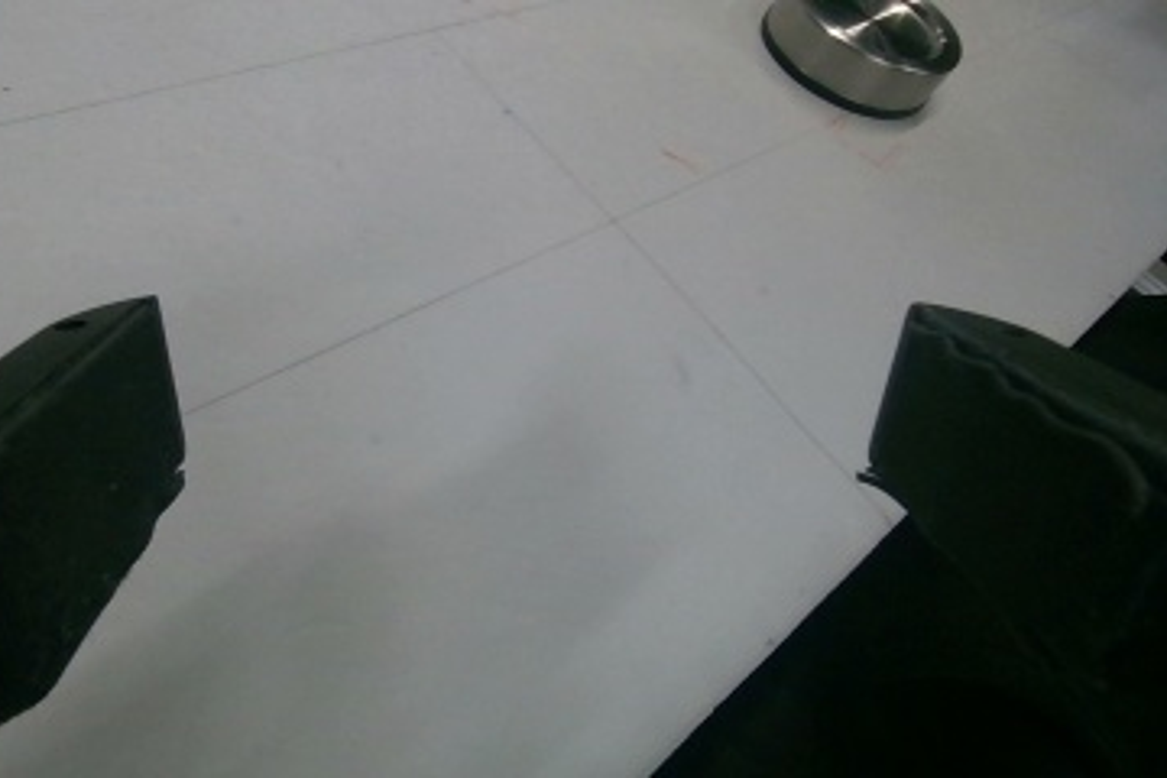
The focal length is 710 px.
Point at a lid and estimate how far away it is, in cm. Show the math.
Pixel: (863, 43)
Endpoints: (776, 59), (957, 59)
Size in pixels = 957 - 776 = 181 px
Physical size ≈ 6.7 cm
Distance from the camera = focal length × physical size / size in pixels = 710 × 6.7 / 181 = 26.3 cm
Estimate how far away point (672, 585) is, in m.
0.150
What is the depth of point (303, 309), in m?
0.163
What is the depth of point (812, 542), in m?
0.164
